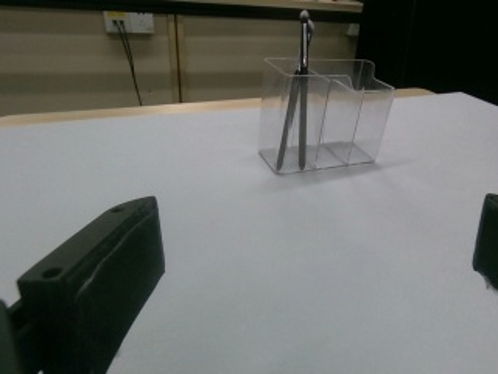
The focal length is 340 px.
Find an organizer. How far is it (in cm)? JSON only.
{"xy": [347, 97], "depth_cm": 32.2}
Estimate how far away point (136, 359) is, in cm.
17.2
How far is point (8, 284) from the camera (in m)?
0.20
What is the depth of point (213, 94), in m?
1.61
